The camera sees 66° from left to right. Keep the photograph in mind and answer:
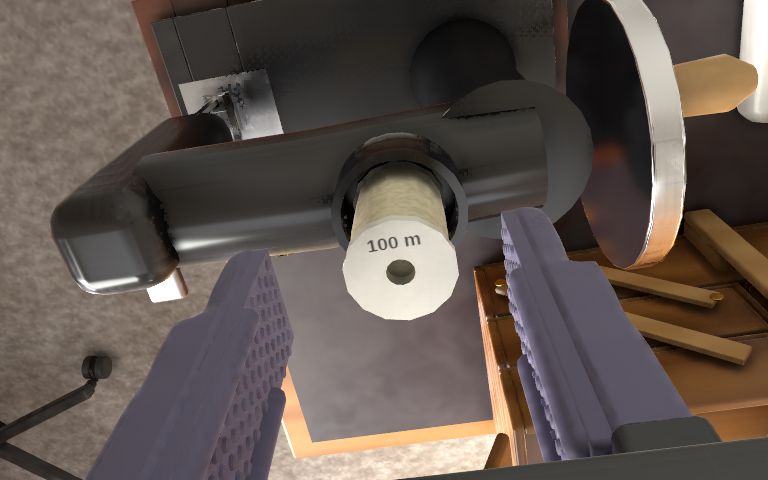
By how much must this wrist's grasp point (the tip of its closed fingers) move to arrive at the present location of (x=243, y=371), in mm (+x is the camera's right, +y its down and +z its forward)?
(-30, 16, -35)

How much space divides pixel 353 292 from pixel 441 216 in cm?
3.4

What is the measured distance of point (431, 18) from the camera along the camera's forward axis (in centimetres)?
34.3

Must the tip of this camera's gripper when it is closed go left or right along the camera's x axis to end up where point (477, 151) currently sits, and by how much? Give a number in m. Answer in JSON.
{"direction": "right", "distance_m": 0.030}

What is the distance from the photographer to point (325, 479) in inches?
58.91

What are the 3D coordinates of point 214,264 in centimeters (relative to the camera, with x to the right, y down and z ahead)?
(-34.8, 5.0, 122.4)

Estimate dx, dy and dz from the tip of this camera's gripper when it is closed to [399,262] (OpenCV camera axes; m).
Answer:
(0.002, -0.003, 0.009)

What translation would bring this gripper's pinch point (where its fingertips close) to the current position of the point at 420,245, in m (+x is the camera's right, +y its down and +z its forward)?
(0.008, -0.008, 0.002)

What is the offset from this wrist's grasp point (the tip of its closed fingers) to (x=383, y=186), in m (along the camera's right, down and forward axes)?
(-0.002, -0.026, 0.025)

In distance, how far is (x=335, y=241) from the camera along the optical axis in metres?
0.217

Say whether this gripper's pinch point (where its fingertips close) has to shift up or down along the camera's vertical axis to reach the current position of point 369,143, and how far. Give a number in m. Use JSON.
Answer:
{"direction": "up", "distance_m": 0.041}

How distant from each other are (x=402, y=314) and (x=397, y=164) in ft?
0.173

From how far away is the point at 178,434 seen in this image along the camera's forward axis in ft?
0.307

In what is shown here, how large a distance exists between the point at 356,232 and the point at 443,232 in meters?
0.024

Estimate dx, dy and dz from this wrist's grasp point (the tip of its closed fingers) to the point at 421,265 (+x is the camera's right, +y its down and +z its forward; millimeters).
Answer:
(8, -3, 4)

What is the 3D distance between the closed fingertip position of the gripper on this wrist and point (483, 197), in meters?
0.068

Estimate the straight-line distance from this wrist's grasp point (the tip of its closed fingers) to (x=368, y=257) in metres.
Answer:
0.009

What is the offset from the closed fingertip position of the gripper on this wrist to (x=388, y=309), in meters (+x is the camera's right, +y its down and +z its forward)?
(-0.001, 0.010, 0.011)

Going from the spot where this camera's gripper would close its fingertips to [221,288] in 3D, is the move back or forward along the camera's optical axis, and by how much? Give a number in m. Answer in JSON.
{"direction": "back", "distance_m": 0.020}

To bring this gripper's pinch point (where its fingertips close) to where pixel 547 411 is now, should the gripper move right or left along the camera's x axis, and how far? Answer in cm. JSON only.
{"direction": "right", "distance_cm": 2.8}
